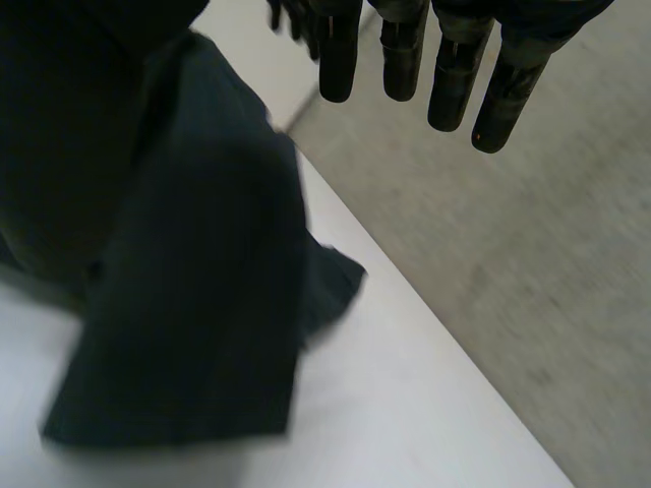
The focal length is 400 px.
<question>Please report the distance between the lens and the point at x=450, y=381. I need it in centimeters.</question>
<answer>about 56.3 centimetres</answer>
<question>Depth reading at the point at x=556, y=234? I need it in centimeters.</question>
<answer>about 64.0 centimetres</answer>
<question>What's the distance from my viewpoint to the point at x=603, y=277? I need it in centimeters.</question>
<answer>about 59.6 centimetres</answer>
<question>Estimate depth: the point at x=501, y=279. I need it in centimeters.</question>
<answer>about 68.3 centimetres</answer>
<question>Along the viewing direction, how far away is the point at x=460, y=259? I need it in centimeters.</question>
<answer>about 73.1 centimetres</answer>
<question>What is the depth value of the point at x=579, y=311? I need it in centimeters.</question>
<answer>about 60.9 centimetres</answer>
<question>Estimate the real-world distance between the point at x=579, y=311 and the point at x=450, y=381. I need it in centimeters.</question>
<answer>about 23.7 centimetres</answer>
